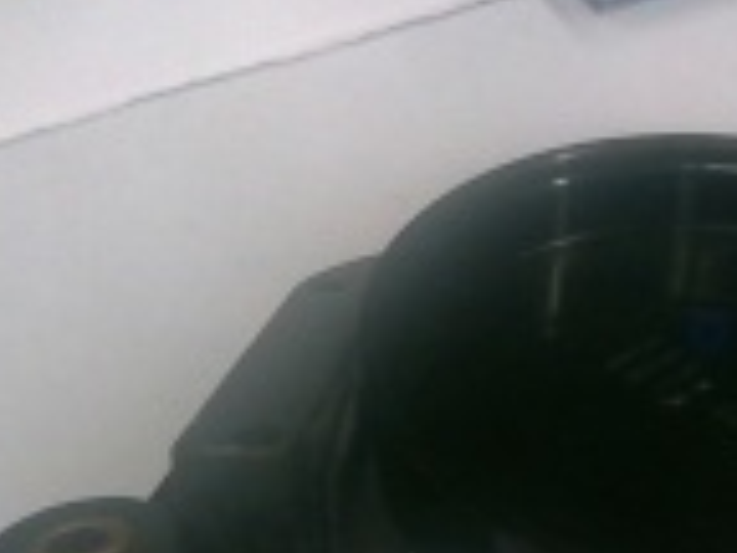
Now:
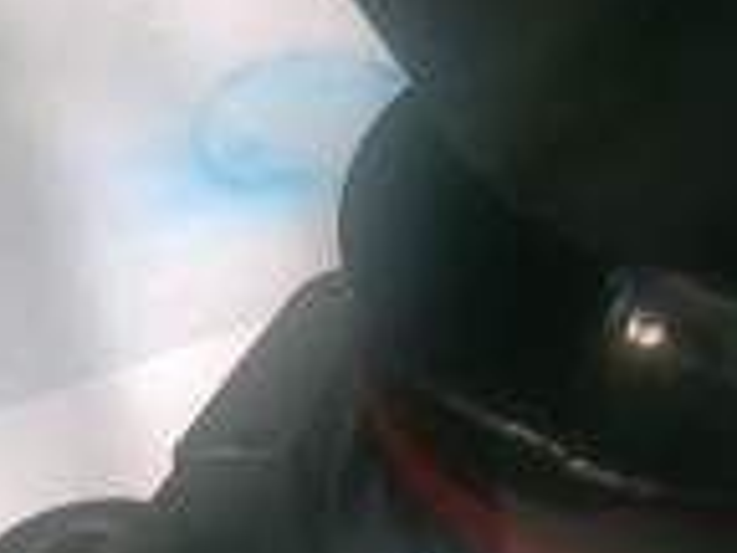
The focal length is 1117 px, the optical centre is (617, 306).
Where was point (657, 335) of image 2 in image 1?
out of view
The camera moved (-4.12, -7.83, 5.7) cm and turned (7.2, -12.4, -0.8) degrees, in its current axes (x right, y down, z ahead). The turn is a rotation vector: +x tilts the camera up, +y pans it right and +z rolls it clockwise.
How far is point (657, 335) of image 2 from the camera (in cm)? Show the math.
In image 1: out of view, so can't triangulate
Depth by eye ≈ 7.0 cm
